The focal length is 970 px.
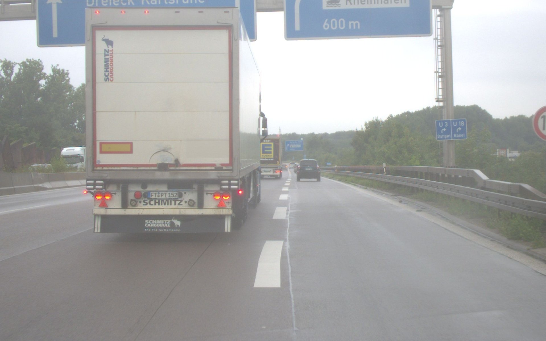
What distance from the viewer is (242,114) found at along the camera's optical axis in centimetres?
1533

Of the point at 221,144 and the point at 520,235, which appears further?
the point at 520,235

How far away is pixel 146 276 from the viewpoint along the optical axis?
12.2 meters

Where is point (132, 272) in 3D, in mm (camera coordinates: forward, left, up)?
(12484, 1781, -1346)

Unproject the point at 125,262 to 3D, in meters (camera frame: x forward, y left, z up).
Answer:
(13.51, 2.02, -1.31)

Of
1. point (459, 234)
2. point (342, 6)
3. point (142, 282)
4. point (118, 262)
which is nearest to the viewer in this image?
point (142, 282)

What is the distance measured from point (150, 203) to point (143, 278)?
3.75m

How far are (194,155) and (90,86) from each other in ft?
6.49

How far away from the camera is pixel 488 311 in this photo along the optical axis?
9383 mm

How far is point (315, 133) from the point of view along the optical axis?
50.7 ft

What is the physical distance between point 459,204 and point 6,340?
1833 centimetres

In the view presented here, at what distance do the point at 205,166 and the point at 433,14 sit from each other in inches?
1022

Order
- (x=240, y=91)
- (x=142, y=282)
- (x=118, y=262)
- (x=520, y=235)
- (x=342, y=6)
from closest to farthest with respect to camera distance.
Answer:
1. (x=142, y=282)
2. (x=118, y=262)
3. (x=240, y=91)
4. (x=520, y=235)
5. (x=342, y=6)

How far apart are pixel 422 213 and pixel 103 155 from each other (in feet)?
39.6

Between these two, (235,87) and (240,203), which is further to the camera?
(240,203)

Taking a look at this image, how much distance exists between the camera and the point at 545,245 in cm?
1494

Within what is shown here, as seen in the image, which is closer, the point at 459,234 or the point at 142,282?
the point at 142,282

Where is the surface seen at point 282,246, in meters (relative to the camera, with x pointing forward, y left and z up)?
(16.05, -0.19, -1.30)

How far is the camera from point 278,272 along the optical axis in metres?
12.5

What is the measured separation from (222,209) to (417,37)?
91.2ft

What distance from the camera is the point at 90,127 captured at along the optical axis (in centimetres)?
1544

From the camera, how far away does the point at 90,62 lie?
15.4m

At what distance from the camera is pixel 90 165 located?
15.4 m
